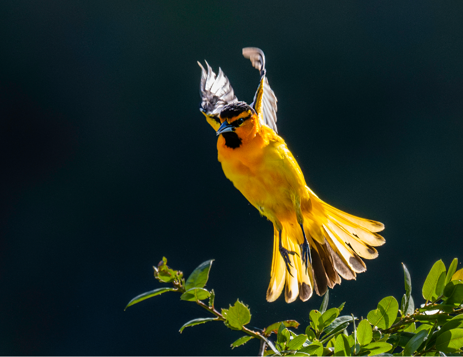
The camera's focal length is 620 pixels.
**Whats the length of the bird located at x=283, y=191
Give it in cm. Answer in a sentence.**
The longest visible dimension of the bird located at x=283, y=191 is 22.0 cm.

